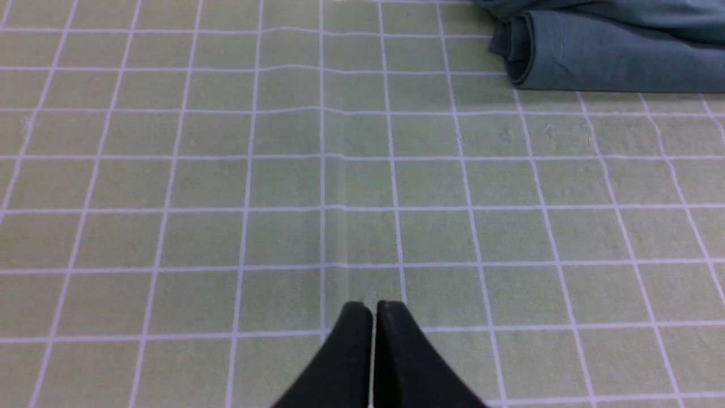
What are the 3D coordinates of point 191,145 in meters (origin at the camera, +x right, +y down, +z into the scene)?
(-0.114, -0.043, 0.336)

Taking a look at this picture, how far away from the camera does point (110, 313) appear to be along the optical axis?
0.28 metres

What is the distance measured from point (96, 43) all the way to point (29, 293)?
0.630ft

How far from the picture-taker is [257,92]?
0.36 meters

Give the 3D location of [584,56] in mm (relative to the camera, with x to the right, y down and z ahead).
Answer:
(151, -106, 354)

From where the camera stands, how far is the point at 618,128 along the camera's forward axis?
364 millimetres

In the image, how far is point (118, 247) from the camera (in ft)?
0.98

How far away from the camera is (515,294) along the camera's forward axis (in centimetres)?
29.8

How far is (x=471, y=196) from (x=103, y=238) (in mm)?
225

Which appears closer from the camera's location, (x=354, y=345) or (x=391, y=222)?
(x=354, y=345)

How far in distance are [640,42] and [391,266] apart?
0.23m

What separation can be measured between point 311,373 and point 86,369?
0.23m

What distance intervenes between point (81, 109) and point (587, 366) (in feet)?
1.16

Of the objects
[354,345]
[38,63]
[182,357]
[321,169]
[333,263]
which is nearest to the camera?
[354,345]

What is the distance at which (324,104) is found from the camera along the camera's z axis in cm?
35.8

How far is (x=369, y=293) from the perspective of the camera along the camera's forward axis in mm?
293

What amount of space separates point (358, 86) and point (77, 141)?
0.19 m

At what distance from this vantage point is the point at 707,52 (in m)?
0.36

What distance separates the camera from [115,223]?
12.02 inches

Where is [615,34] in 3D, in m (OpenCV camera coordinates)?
(0.172, -0.121, 0.353)

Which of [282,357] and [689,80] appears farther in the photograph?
[689,80]

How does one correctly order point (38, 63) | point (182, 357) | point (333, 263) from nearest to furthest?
point (182, 357), point (333, 263), point (38, 63)

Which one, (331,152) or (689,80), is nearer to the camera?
(331,152)
